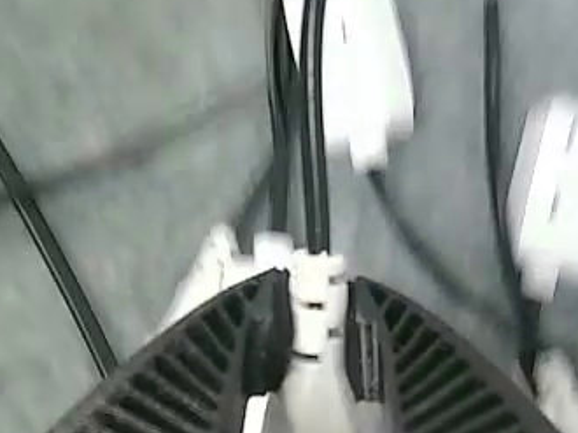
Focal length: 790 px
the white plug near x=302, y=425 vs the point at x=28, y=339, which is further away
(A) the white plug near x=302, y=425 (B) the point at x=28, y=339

(B)

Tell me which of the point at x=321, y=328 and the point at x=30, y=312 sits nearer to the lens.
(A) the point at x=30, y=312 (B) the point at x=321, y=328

(B)

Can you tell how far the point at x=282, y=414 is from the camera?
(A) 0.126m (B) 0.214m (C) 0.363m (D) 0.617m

(A)

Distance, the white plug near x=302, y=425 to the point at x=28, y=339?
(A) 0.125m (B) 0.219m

(A)

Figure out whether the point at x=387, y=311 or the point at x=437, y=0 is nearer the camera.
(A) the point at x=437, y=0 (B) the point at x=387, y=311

(B)

